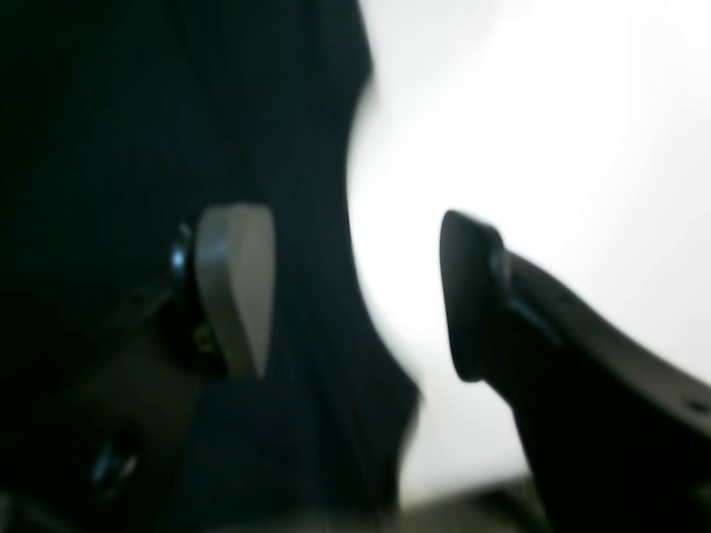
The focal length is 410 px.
What is the depth value of the surface at (369, 100)? A rough figure will do.
About 22cm.

I need to know which of the surface at (354, 309) and the surface at (573, 133) is farther from the camera.
The surface at (573, 133).

i need the depth for the surface at (345, 220)
A rough figure will do.
About 22cm.

Given the surface at (486, 135) and the surface at (344, 252), return the one closer to the camera.
The surface at (344, 252).

Compute the depth of the surface at (473, 482) in camera coordinates. A rough figure will do.
About 23cm.

For the log: distance between the surface at (486, 135) and the surface at (345, 220)? A rough figure will do.
About 11cm.

